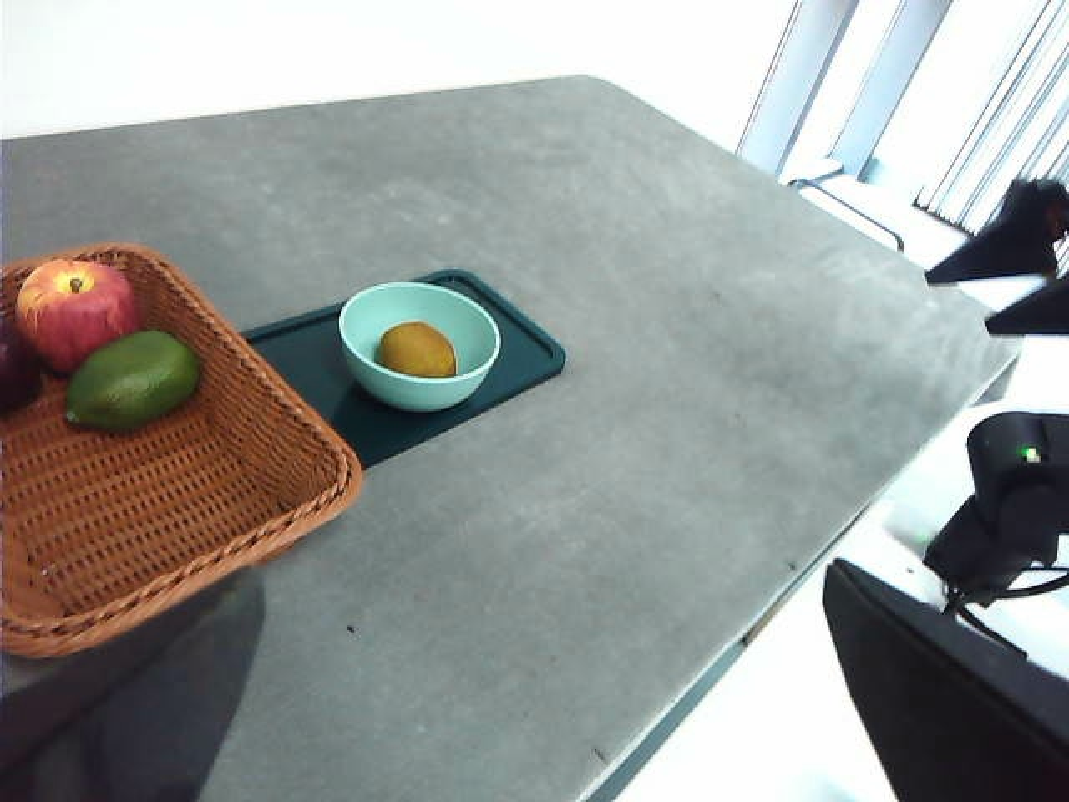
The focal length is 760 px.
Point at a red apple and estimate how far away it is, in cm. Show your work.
Pixel: (75, 311)
Edges: (44, 261), (99, 346)
Apparent size = sqrt((99 - 44)^2 + (346 - 261)^2) = 101 px
Actual size ≈ 6.8 cm
Distance = focal length * actual size / apparent size = 760 * 6.8 / 101 = 51.2 cm
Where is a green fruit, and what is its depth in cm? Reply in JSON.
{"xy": [132, 378], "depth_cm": 46.8}
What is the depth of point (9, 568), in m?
0.390
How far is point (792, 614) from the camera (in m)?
0.530
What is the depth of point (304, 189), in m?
0.786
